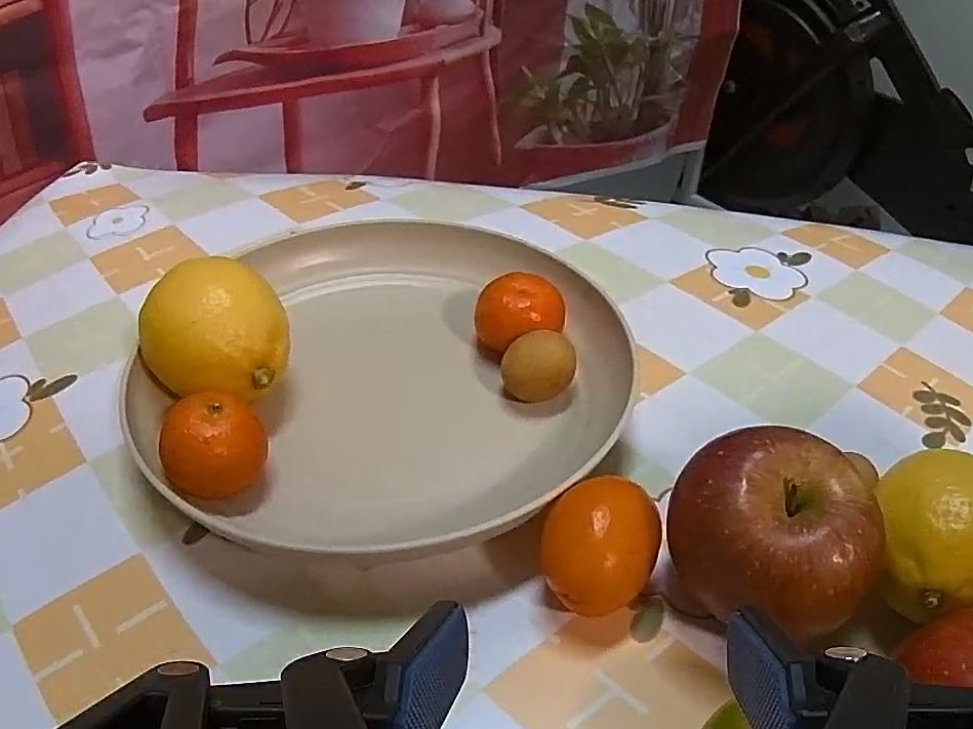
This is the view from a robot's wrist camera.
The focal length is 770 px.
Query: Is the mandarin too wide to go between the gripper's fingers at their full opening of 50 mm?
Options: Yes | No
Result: No
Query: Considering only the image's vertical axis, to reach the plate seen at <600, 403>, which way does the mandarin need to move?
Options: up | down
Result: up
